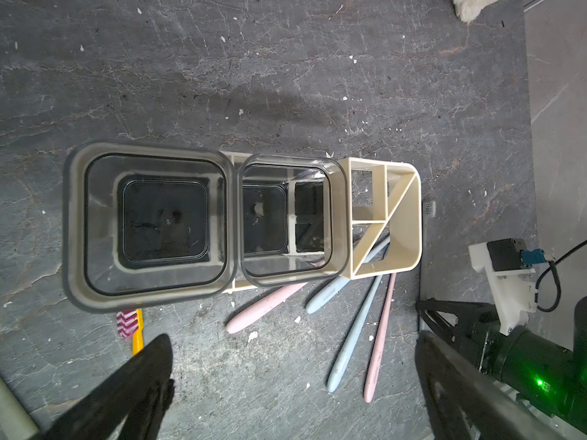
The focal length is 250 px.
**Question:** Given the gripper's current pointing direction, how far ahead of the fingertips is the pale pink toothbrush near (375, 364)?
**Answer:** 13.6 centimetres.

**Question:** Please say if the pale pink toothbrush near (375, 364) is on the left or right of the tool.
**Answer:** Right.

